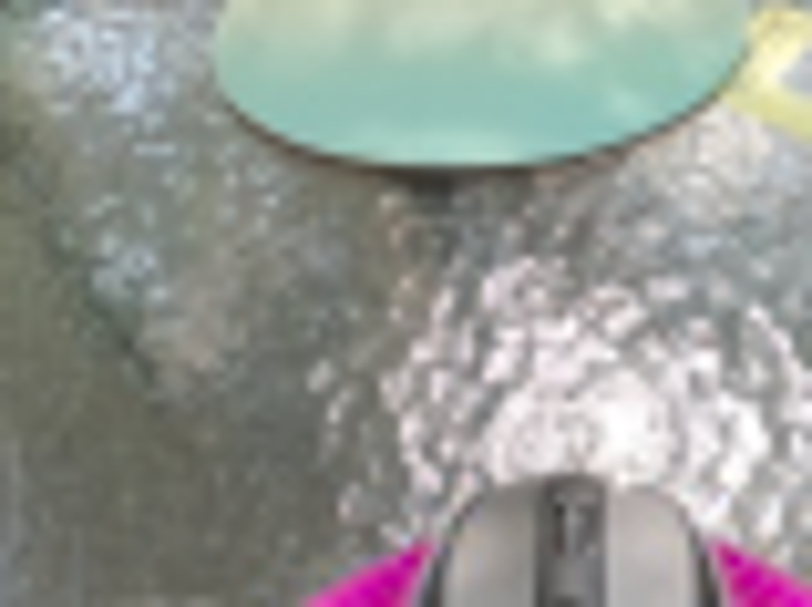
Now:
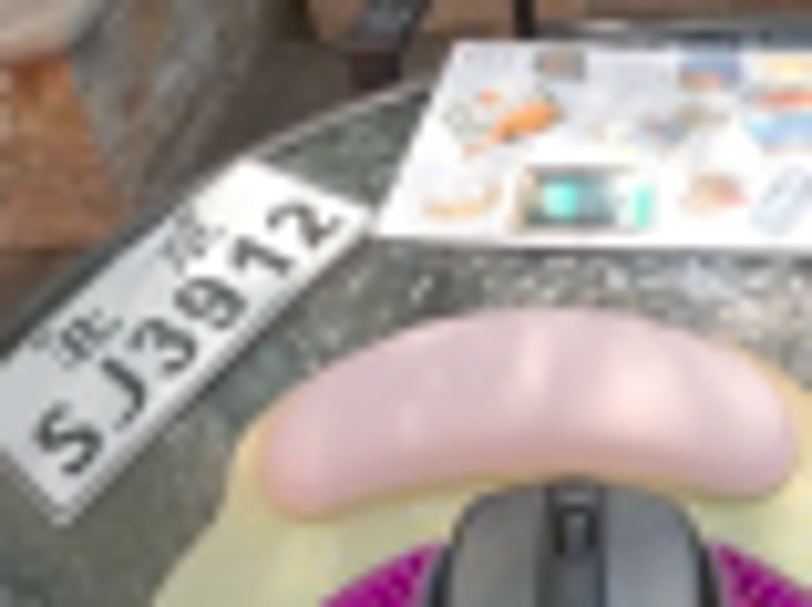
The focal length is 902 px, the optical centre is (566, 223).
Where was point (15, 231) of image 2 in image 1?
hidden
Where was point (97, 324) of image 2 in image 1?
out of view
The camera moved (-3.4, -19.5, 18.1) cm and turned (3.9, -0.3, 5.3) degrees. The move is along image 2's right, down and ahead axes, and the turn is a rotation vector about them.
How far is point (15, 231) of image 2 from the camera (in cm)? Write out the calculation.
Match in image 1: hidden, so can't triangulate
Depth ≈ 155.2 cm
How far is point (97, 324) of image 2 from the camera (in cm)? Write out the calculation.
Match in image 1: out of view, so can't triangulate
Depth ≈ 33.1 cm
